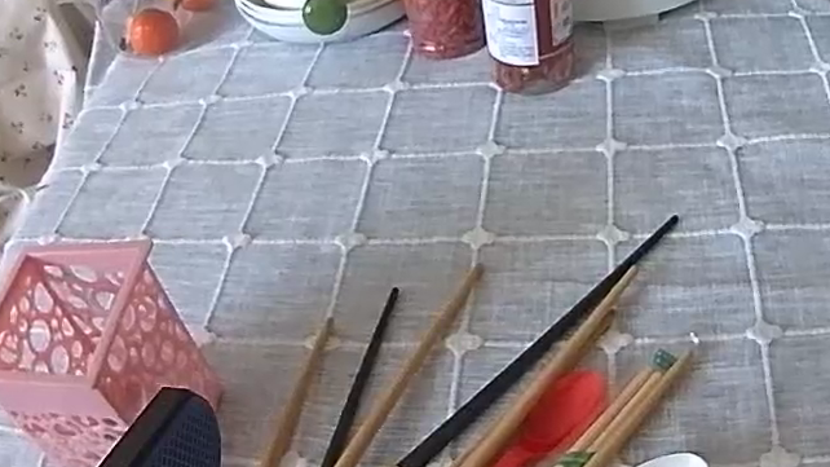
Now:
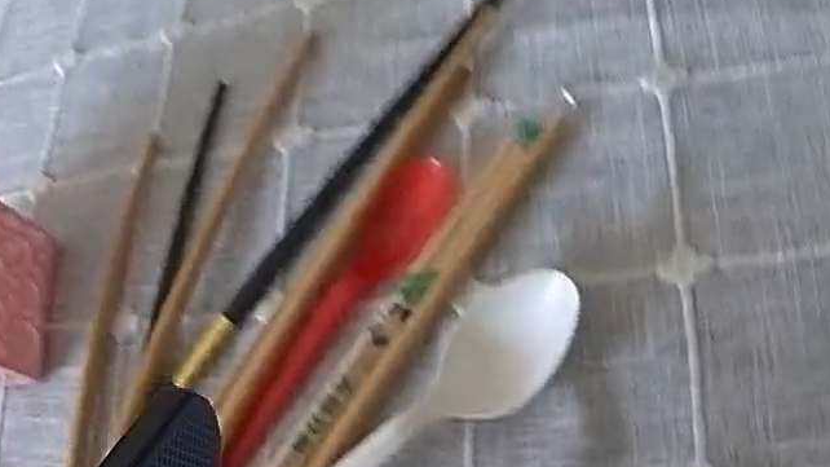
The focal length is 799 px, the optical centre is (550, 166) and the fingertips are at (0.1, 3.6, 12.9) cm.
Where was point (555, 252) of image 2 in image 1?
[682, 447]
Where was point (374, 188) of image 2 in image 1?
[538, 388]
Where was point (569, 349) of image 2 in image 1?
out of view
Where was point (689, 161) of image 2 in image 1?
[783, 391]
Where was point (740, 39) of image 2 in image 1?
[820, 308]
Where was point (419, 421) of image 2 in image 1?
out of view
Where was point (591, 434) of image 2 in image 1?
out of view
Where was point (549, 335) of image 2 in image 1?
out of view
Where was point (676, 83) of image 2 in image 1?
[773, 336]
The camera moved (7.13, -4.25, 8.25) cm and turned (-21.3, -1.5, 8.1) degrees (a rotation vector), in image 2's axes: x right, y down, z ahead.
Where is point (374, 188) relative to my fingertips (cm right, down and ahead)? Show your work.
Match in image 1: (538, 388)
Lens distortion: small
Corrected for the turn = (538, 388) rotated by (21.3, 1.5, -8.1) degrees = (569, 84)
Disparity in x = 569 - 374 = 195 px
Pixels from centre = 569 - 550 = 19 px
Depth = (focal length * move right - pixels from centre * move ahead) / disparity = (799 * 7.13 - 19 * 8.25) / 195 = (5696.87 - 156.75) / 195 = 5540.12 / 195 = 28.4 cm
Right of the camera = (x - centre x) * depth / focal length = (374 - 550) * 28.4 / 799 = -6.3 cm
Down from the camera = (y - centre y) * depth / focal length = (188 - 166) * 28.4 / 799 = 0.8 cm
Offset = (right, down, depth) - fingertips = (-6.3, 0.8, 28.4) - (0.1, 3.6, 12.9) = (-6.4, -2.8, 15.5) cm
Between the fingers? no
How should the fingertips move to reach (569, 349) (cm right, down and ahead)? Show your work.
Match in image 1: out of view, so can't triangulate
Depth by eye ≈ 24.3 cm
Right of the camera = (x - centre x) * depth / focal length = (569 - 550) * 24.3 / 799 = 0.6 cm
Down from the camera = (y - centre y) * depth / focal length = (349 - 166) * 24.3 / 799 = 5.6 cm
Offset = (right, down, depth) - fingertips = (0.6, 5.6, 24.3) - (0.1, 3.6, 12.9) = (0.5, 2.0, 11.4) cm
Between the fingers? no
